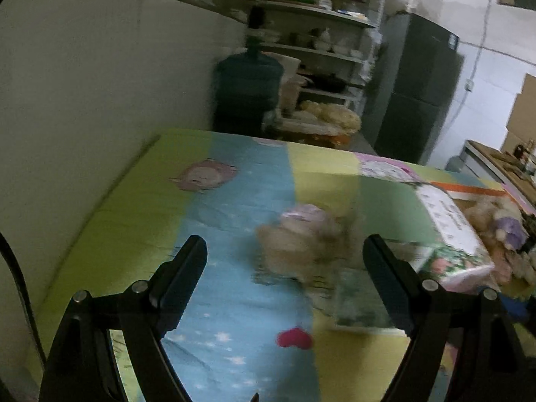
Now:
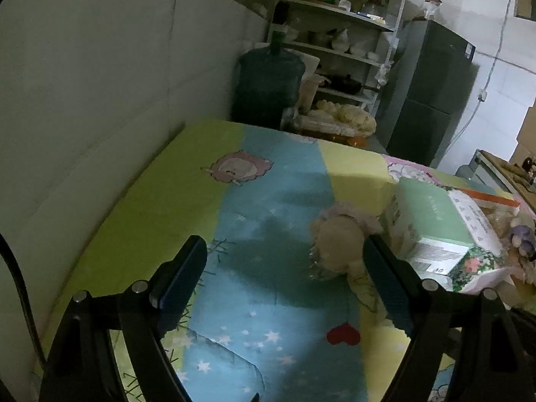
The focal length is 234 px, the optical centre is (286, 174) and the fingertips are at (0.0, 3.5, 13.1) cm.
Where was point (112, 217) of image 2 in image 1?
[91, 228]
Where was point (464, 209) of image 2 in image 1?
[434, 205]
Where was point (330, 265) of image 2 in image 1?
[284, 269]
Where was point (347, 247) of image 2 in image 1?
[303, 251]
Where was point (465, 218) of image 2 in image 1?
[434, 215]
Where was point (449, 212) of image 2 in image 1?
[416, 210]
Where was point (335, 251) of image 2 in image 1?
[290, 254]
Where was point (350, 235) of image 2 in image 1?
[307, 238]
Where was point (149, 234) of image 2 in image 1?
[121, 242]
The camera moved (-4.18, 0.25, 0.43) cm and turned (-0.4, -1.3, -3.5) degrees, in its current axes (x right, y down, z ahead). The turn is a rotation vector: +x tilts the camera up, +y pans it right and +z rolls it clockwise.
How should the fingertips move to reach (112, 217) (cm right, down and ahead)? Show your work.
Match in image 1: (91, 228)
Lens distortion: too large to triangulate
Estimated depth ≈ 18.7 cm
Right of the camera ≈ -17.8 cm
Down from the camera ≈ 4.4 cm
From the fingertips = (right, down, depth) - fingertips = (-17.8, 4.4, 18.7) - (0.0, 3.5, 13.1) = (-17.8, 0.9, 5.6) cm
If I closed now, would that point be between the fingertips? no
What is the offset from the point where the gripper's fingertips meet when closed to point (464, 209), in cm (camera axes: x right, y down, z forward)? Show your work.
Match in image 1: (434, 205)
Lens distortion: too large to triangulate
Estimated depth ≈ 21.4 cm
Right of the camera ≈ 21.0 cm
Down from the camera ≈ 4.1 cm
From the fingertips = (right, down, depth) - fingertips = (21.0, 4.1, 21.4) - (0.0, 3.5, 13.1) = (21.0, 0.6, 8.3) cm
If I closed now, would that point be between the fingertips? no
